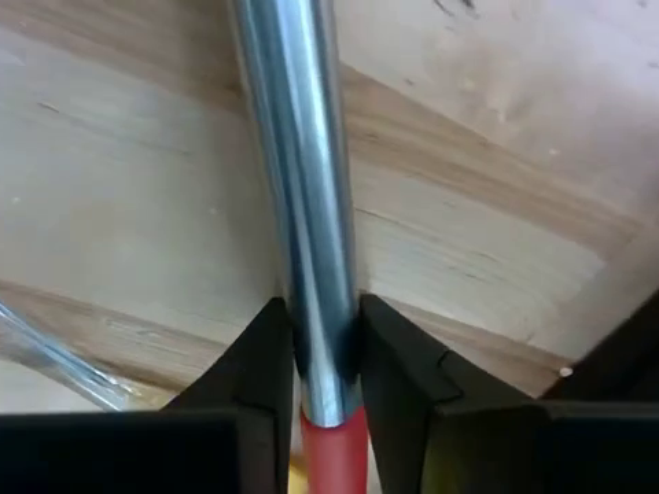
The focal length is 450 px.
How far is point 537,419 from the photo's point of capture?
0.040 m

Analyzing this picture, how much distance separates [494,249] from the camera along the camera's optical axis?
106 mm

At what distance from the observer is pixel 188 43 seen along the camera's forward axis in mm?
69

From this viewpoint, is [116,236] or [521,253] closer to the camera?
[116,236]

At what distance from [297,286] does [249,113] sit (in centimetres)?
3.3

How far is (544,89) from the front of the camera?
87mm

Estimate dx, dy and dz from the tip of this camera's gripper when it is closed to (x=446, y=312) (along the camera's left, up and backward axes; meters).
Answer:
(-0.029, 0.001, -0.005)

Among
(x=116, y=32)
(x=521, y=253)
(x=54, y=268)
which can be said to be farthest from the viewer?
(x=521, y=253)

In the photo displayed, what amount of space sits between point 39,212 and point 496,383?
8.4 centimetres

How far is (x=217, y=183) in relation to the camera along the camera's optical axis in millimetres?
83

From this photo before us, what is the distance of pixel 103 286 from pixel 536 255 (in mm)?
98

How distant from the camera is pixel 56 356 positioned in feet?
0.325

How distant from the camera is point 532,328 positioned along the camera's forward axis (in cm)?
12.5

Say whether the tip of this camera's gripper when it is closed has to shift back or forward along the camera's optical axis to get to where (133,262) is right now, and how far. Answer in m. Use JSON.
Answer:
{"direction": "back", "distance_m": 0.021}

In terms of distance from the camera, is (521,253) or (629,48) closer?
(629,48)

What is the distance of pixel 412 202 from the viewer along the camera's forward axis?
0.311ft

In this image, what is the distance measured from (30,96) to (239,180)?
3.7 centimetres

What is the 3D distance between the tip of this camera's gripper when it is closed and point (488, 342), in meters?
0.045

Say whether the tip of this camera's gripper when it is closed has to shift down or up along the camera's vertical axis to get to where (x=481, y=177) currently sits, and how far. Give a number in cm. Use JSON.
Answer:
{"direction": "up", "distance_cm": 3.2}

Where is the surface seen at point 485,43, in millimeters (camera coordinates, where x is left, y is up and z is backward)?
(-27, 35, -79)

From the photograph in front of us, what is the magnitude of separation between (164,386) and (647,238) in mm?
124

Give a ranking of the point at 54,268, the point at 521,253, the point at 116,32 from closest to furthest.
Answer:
the point at 116,32, the point at 54,268, the point at 521,253

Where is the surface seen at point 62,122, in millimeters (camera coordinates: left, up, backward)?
(45, 21, -71)

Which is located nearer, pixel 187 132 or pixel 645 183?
pixel 187 132

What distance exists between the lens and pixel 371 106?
0.267 ft

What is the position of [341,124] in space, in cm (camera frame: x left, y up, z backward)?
(-0.2, 2.1, -7.6)

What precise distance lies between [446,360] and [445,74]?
49 mm
